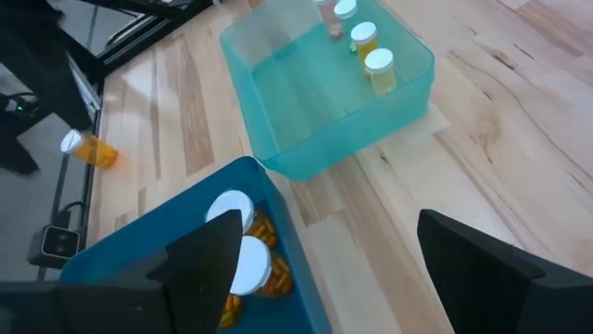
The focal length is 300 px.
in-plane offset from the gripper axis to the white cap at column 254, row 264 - 47 mm to the left / 96 mm down
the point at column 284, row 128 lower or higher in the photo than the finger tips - Higher
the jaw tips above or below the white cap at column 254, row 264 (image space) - Above
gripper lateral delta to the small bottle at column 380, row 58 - 66 mm to the right
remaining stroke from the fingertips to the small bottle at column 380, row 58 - 213 mm
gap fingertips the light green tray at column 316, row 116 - 280 mm
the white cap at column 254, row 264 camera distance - 237 mm
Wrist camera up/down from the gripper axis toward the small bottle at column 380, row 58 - Up
